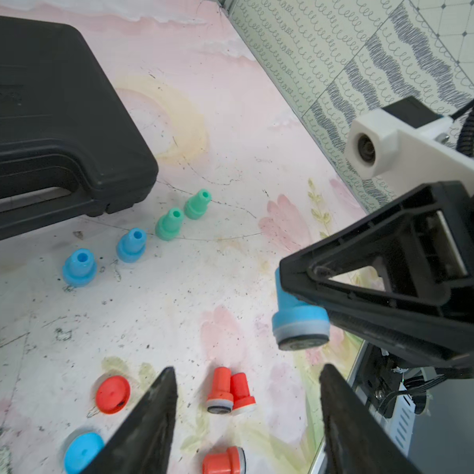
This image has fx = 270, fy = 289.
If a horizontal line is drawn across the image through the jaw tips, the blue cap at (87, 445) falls below it.
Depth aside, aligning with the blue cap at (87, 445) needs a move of 12.5 centimeters left and 14.3 centimeters down.
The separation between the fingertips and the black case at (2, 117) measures 26.0 centimeters.
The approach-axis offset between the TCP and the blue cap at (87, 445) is 5.1 centimeters.
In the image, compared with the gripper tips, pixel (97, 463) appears lower.
